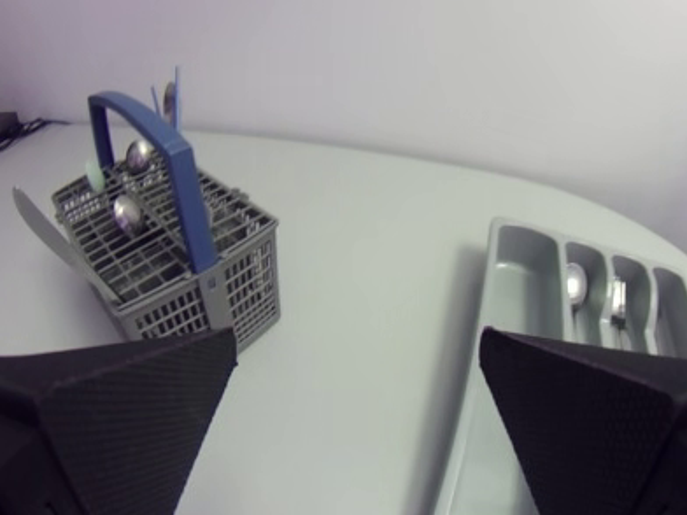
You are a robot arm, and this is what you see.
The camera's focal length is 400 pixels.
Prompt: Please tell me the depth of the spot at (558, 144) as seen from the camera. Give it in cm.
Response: Looks like 60.7 cm.

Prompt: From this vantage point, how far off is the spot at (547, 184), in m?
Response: 0.660 m.

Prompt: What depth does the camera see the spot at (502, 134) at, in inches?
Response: About 24.5 in from the camera.

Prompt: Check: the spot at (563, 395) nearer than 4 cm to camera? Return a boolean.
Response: False

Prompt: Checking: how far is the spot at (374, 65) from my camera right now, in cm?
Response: Its depth is about 60.0 cm.

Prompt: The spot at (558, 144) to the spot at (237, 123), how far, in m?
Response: About 0.596 m, straight-line.

